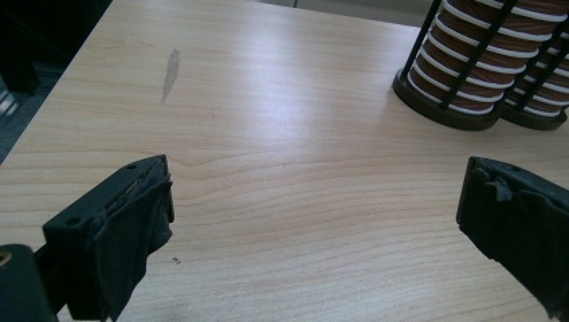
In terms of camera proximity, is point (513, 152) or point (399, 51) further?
point (399, 51)

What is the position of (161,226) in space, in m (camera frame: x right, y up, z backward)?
(-0.034, -0.018, -0.081)

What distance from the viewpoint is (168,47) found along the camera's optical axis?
0.899 ft

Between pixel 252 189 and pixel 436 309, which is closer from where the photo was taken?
pixel 436 309

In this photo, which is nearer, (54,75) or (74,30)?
(74,30)

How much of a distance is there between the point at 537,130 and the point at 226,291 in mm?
348

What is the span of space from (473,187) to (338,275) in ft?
0.254

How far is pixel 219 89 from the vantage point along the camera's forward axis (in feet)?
0.780

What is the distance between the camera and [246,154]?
186mm

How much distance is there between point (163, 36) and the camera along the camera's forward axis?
0.950 feet

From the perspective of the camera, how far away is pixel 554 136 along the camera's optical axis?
0.971 ft

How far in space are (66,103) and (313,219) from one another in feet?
0.577

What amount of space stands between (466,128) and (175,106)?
0.252 metres

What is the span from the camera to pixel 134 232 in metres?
0.070

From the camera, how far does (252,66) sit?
279mm

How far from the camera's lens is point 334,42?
1.235 feet

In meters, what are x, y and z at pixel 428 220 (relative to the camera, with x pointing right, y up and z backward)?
(0.087, -0.036, -0.174)

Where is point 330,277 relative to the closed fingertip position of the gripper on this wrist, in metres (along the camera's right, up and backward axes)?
(0.011, -0.048, -0.023)

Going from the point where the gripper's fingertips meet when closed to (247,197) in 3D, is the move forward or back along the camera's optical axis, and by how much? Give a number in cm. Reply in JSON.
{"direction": "forward", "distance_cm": 4.8}

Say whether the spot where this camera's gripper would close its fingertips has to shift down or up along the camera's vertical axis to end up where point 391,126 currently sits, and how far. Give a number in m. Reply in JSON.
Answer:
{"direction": "up", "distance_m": 0.035}

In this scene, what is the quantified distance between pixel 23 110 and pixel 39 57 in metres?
0.270

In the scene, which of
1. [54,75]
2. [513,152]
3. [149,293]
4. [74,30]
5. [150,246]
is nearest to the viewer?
[150,246]

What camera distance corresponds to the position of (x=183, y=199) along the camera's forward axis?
0.152 meters

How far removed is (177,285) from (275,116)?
141 millimetres

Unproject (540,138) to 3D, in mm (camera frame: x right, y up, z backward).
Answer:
(255, 21, -286)

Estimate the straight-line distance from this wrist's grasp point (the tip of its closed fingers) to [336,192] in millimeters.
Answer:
69

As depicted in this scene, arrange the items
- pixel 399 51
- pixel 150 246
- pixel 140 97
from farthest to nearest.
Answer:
pixel 399 51 > pixel 140 97 > pixel 150 246
